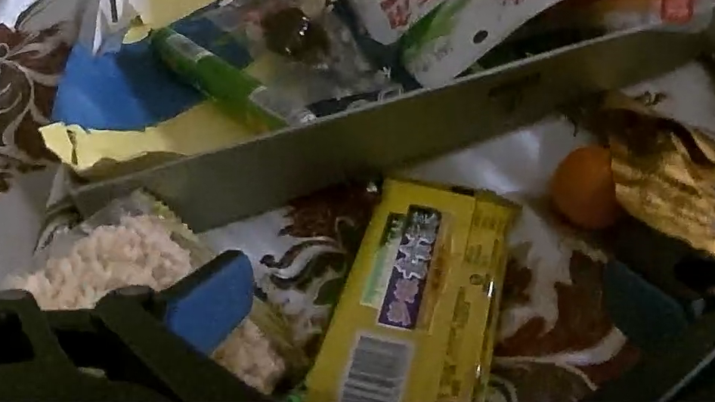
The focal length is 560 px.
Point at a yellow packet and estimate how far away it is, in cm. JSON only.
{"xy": [410, 337], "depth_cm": 15.7}
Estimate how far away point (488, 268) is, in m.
0.182
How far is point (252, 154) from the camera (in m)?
0.182
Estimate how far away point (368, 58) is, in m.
0.258
